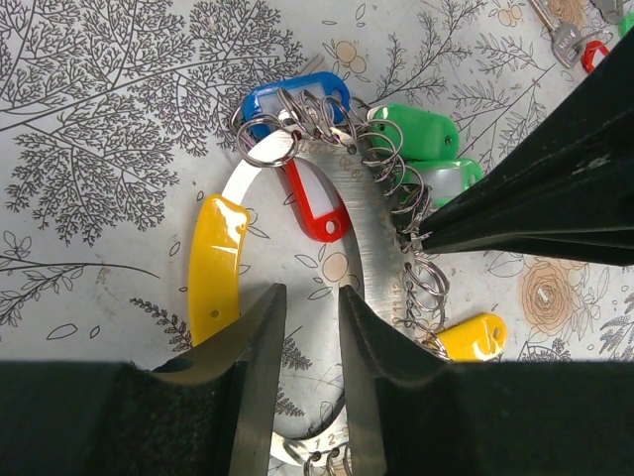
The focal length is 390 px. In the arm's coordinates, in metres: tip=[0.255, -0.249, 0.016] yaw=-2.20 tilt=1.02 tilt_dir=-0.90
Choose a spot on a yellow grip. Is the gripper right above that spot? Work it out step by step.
Yellow grip: at (223, 220)
Spot straight below the gripper: (304, 290)
Error right in the image ≈ -0.034 m
Error up in the image ≈ 0.025 m
Image right, in the arm's axes = (cos(yaw), sin(yaw)) = (cos(-2.20), sin(-2.20)) = (-0.589, -0.808)
Image up, in the arm's axes = (-sin(yaw), cos(yaw)) = (0.808, -0.589)
Move = error right × image right + error up × image up = -0.034 × (-0.589, -0.808) + 0.025 × (0.808, -0.589) = (0.040, 0.013) m
New position = tip + move = (0.255, -0.249) + (0.040, 0.013) = (0.295, -0.236) m
Distance to move = √(0.040² + 0.013²) = 0.042 m
Lined up (within 0.02 m)? 0.042 ≥ 0.02, so no
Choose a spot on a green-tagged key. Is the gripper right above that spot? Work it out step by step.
Green-tagged key: at (430, 134)
Spot straight below the gripper: (304, 290)
Error right in the image ≈ 0.058 m
Error up in the image ≈ 0.070 m
Image right, in the arm's axes = (cos(yaw), sin(yaw)) = (cos(-2.20), sin(-2.20)) = (-0.589, -0.808)
Image up, in the arm's axes = (-sin(yaw), cos(yaw)) = (0.808, -0.589)
Move = error right × image right + error up × image up = 0.058 × (-0.589, -0.808) + 0.070 × (0.808, -0.589) = (0.022, -0.088) m
New position = tip + move = (0.255, -0.249) + (0.022, -0.088) = (0.277, -0.337) m
Distance to move = √(0.022² + (-0.088)²) = 0.091 m
Lined up (within 0.02 m)? 0.091 ≥ 0.02, so no
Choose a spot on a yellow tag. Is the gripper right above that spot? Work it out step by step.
Yellow tag: at (478, 339)
Spot straight below the gripper: (304, 290)
Error right in the image ≈ 0.086 m
Error up in the image ≈ -0.024 m
Image right, in the arm's axes = (cos(yaw), sin(yaw)) = (cos(-2.20), sin(-2.20)) = (-0.589, -0.808)
Image up, in the arm's axes = (-sin(yaw), cos(yaw)) = (0.808, -0.589)
Move = error right × image right + error up × image up = 0.086 × (-0.589, -0.808) + (-0.024) × (0.808, -0.589) = (-0.070, -0.055) m
New position = tip + move = (0.255, -0.249) + (-0.070, -0.055) = (0.185, -0.304) m
Distance to move = √((-0.070)² + (-0.055)²) = 0.089 m
Lined up (within 0.02 m)? 0.089 ≥ 0.02, so no
